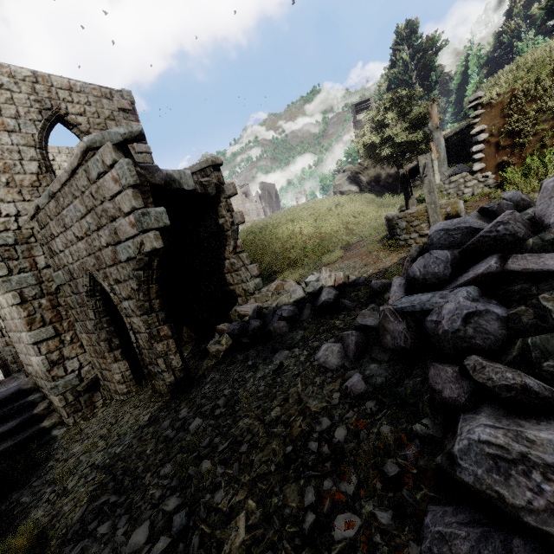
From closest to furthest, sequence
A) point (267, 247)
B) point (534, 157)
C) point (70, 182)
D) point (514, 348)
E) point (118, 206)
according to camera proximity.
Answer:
point (514, 348), point (118, 206), point (70, 182), point (534, 157), point (267, 247)

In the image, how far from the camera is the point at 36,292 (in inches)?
326

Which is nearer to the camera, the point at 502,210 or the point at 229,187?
the point at 502,210

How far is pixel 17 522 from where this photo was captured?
4578 millimetres

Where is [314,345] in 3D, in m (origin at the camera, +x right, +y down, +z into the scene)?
(0.70, 1.27, 5.13)

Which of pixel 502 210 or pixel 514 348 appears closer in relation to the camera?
pixel 514 348

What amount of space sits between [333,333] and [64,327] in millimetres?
8502

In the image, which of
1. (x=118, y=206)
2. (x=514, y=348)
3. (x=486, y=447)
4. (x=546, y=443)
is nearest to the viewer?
(x=546, y=443)

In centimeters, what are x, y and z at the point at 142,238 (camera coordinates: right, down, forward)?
(-251, -72, 516)

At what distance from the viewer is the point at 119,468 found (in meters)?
4.62

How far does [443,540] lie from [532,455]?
812 millimetres

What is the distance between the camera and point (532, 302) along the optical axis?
275 cm

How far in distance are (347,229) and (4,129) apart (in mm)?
13120

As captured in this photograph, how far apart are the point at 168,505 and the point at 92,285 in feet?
19.2

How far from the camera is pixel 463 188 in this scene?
30.3ft

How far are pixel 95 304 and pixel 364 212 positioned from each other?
13.7 meters

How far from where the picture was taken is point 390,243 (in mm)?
8242

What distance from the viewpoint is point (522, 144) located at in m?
7.98

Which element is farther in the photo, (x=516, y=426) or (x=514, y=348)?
(x=514, y=348)

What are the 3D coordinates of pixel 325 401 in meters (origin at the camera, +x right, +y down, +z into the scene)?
(0.66, 1.66, 3.71)

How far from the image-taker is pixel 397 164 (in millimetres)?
20781

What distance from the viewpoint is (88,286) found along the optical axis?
24.0ft

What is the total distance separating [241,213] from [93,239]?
12.7 ft
